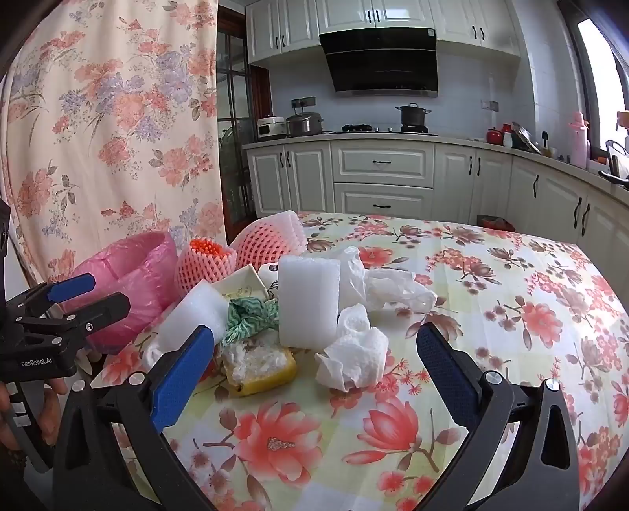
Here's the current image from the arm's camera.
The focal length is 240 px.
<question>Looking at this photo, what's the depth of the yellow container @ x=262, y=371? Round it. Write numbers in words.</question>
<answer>nineteen centimetres</answer>
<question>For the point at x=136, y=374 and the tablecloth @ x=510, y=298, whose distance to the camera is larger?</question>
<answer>the tablecloth @ x=510, y=298</answer>
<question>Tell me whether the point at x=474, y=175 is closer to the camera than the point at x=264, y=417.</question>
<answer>nope</answer>
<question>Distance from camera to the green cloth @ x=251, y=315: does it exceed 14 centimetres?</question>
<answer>yep</answer>
